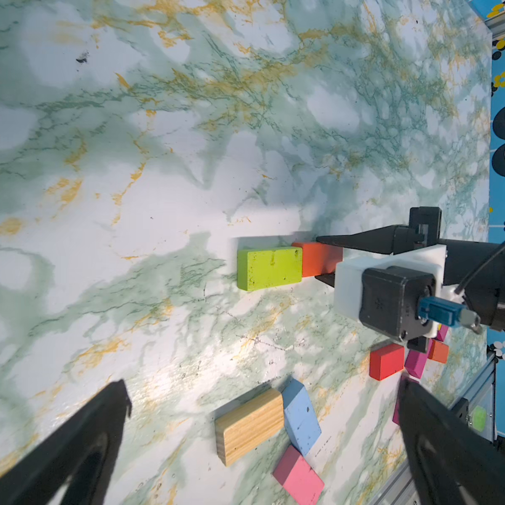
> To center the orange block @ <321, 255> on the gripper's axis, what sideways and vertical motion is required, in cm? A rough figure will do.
right: 6cm, then down: 5cm
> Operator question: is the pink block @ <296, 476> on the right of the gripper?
yep
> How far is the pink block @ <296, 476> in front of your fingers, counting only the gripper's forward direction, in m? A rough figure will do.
0.08m
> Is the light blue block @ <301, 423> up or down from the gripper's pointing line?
down
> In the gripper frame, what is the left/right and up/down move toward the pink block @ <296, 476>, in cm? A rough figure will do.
right: 4cm, then down: 22cm
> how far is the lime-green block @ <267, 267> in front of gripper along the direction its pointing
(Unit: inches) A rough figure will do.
5in
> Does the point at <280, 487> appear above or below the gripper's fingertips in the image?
below
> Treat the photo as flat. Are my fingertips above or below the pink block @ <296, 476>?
above
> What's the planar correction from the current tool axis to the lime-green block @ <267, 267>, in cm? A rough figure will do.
right: 1cm, then down: 4cm
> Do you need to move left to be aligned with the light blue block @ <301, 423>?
nope
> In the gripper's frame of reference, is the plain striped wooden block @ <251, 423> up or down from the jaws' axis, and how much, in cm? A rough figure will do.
down: 14cm
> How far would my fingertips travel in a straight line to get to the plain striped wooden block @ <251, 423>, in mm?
162mm
